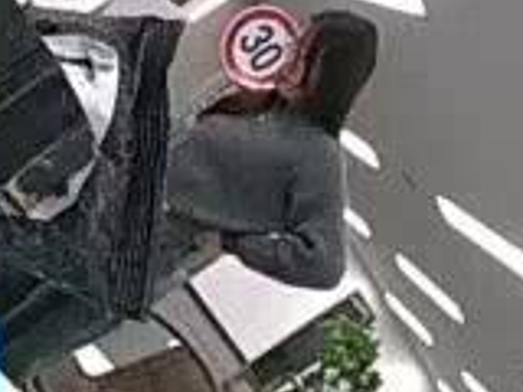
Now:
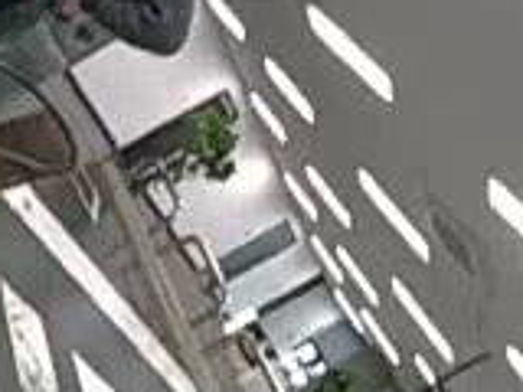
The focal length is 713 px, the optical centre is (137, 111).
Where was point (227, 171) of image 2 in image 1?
[373, 384]
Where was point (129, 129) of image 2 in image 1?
[257, 340]
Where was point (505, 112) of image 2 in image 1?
out of view
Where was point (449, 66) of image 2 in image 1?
out of view
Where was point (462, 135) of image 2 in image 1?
out of view
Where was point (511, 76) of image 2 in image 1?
out of view
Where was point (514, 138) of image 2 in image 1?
out of view
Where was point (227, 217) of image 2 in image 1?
out of view
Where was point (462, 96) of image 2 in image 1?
out of view
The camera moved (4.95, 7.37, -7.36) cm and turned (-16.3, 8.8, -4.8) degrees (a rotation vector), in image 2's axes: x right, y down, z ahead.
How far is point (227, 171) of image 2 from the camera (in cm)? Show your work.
Same point in image 1: (373, 384)
Lens distortion: small
With the camera's turn undone = (373, 384) rotated by (16.3, -8.8, 4.8) degrees = (232, 176)
Parallax in x = 232 - 227 = 5 px, too small to triangulate
Depth by eye ≈ 803.7 cm
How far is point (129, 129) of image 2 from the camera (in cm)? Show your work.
Same point in image 1: (257, 340)
Lens distortion: small
With the camera's turn undone = (257, 340) rotated by (16.3, -8.8, 4.8) degrees = (133, 132)
Parallax in x = 133 - 129 = 4 px, too small to triangulate
Depth by eye ≈ 783.7 cm
